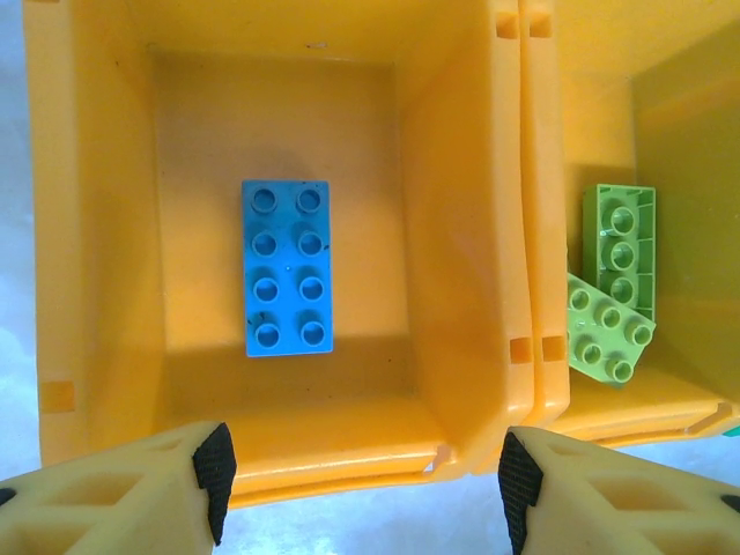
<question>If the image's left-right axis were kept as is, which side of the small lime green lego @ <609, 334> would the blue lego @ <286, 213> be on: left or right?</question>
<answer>Left.</answer>
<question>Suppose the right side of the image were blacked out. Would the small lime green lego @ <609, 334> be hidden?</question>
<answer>Yes.</answer>
